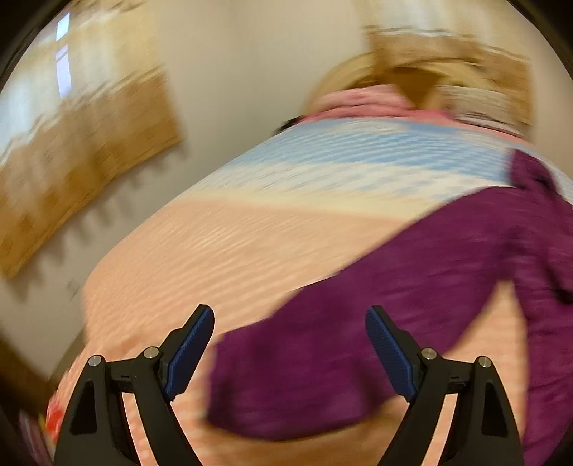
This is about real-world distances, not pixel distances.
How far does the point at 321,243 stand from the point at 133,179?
1.37m

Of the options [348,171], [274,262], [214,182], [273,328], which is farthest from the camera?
[214,182]

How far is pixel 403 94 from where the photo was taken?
122.2cm

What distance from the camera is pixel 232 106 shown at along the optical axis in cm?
164.5

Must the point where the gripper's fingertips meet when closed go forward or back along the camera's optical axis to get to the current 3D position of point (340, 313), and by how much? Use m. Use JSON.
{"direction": "forward", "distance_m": 0.057}

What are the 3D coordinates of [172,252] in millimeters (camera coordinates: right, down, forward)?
(-208, 11, 356)

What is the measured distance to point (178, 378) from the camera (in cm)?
6.2

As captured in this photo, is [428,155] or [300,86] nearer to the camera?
[428,155]

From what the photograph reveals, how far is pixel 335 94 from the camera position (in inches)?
45.40

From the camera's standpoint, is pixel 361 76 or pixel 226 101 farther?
pixel 226 101

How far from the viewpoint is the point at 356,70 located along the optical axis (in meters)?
1.27

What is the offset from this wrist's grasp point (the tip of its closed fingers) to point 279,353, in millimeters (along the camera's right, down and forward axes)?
(-7, 54, 38)

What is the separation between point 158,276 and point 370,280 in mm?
311

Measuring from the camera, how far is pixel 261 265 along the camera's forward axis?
0.946 ft

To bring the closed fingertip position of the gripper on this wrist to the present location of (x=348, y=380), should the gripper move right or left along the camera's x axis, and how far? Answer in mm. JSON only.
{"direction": "right", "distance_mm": 45}

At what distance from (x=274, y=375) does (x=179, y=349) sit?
11.0 cm

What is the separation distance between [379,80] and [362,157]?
52.35 inches

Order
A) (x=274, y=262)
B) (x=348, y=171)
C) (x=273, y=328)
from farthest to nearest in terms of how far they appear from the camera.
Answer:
(x=348, y=171) > (x=274, y=262) > (x=273, y=328)

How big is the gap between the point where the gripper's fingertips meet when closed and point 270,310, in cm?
10.5

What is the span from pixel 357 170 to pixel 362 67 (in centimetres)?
148.6

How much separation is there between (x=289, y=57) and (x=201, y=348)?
2.19 metres

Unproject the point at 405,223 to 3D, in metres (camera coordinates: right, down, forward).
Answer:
(0.173, -0.034, 0.297)

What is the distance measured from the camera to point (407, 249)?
240mm

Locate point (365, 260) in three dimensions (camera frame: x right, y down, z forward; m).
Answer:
(0.087, 0.015, 0.241)

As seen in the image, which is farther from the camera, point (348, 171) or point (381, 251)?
point (348, 171)

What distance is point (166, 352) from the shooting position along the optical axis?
0.221 feet

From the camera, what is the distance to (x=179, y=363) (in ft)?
0.21
